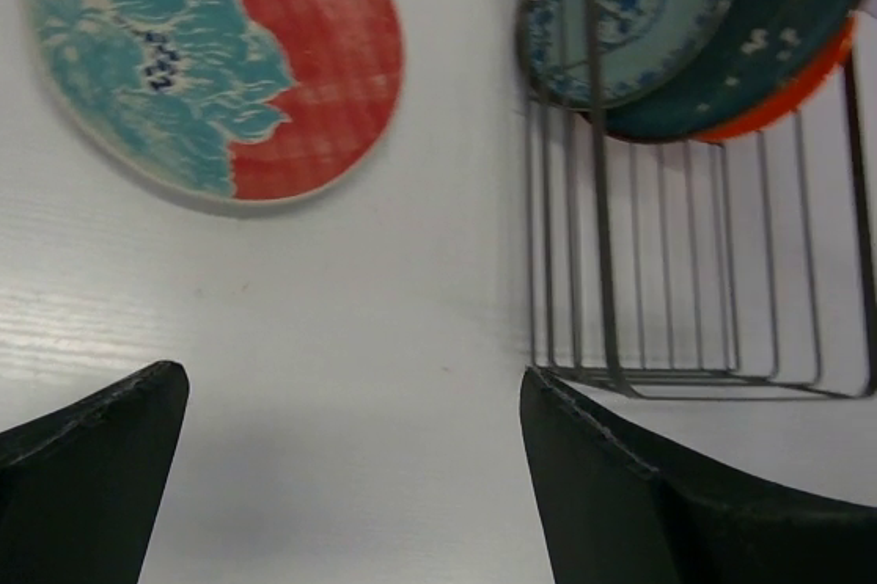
Q: Taking x to grow rightward, would the offset dx = x_object - x_centre for the floral plate seen at <626, 0> be positive or negative?
A: positive
Q: If this photo were flipped horizontally, which side would the floral plate seen at <626, 0> be on, right or left?
A: left
